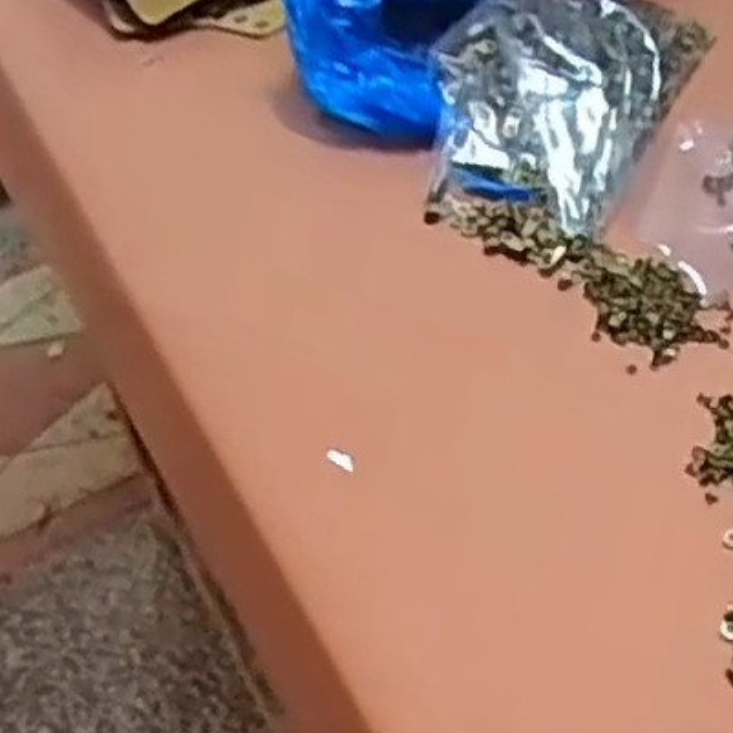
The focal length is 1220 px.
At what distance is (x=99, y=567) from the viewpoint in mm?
1573

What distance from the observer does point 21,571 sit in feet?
5.306

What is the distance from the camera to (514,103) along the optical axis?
75.3cm

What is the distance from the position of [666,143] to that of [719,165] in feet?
0.114

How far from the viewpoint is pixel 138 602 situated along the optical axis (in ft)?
5.028

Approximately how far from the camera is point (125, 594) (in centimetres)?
154.5

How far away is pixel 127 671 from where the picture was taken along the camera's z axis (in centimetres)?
145.5

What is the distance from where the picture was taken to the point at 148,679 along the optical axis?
144.2cm

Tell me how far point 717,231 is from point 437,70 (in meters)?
0.219

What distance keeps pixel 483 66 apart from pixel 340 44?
91mm

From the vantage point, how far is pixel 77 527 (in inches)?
64.99

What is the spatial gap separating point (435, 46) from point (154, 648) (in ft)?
2.984

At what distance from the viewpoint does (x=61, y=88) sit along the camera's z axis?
0.867 meters

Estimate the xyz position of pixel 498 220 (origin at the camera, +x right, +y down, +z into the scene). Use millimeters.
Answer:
(76, -83, 705)

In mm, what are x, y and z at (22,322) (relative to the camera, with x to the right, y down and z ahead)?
(-553, -67, 2029)

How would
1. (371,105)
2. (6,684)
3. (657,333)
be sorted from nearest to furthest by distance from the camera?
(657,333) → (371,105) → (6,684)

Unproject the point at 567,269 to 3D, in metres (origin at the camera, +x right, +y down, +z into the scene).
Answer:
(0.110, -0.052, 0.670)

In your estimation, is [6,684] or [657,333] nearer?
[657,333]

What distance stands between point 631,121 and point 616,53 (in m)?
0.047

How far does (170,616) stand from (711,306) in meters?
1.024

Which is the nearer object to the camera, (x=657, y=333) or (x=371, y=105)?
(x=657, y=333)

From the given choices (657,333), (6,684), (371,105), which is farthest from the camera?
(6,684)
